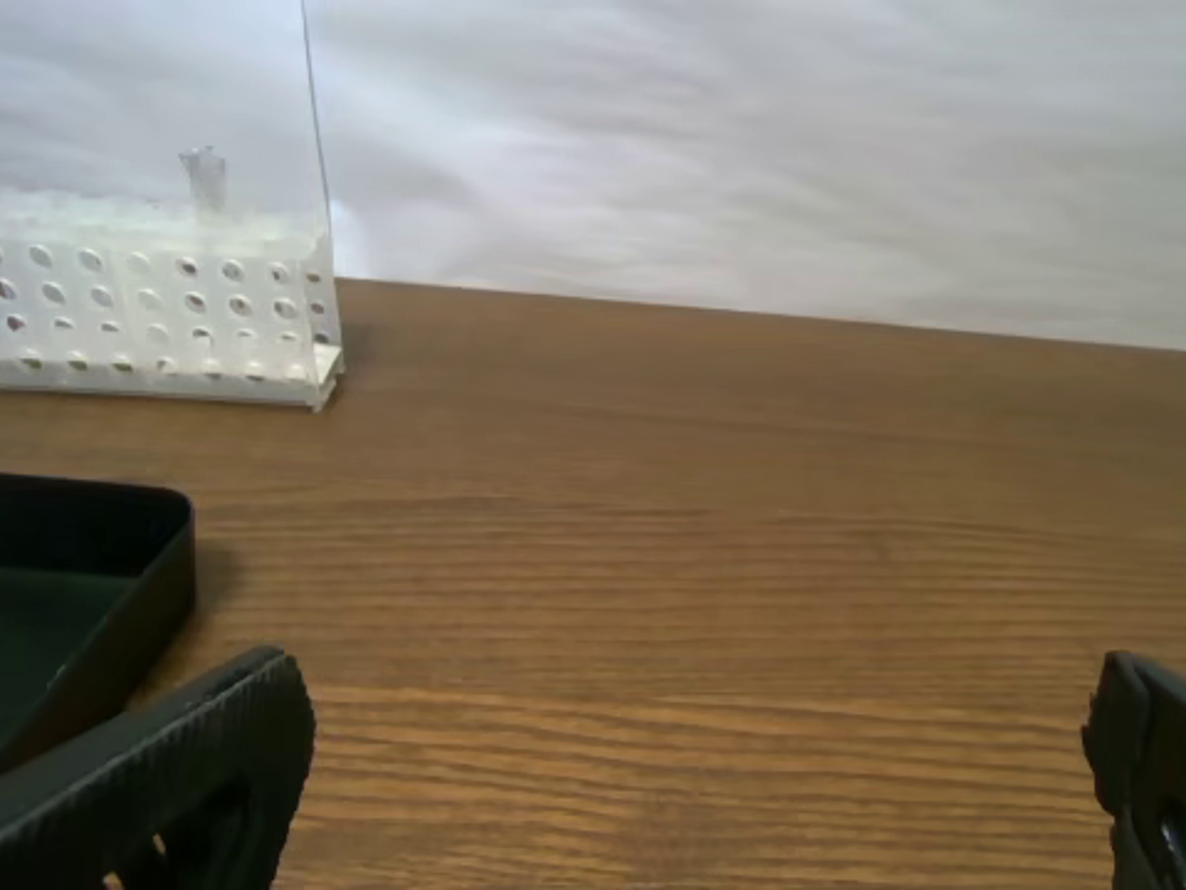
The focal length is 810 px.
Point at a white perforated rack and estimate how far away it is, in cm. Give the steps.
Pixel: (102, 295)
Edge pixels: (120, 391), (130, 201)
Span in pixels = √((130 - 120)² + (391 - 201)²) = 190 px
True span ≈ 10.1 cm
Depth = focal length · true span / span in pixels = 810 · 10.1 / 190 = 43.1 cm
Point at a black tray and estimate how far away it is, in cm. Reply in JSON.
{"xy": [48, 557], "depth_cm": 32.0}
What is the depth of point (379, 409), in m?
0.457
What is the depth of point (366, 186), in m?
0.570
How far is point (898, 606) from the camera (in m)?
0.369
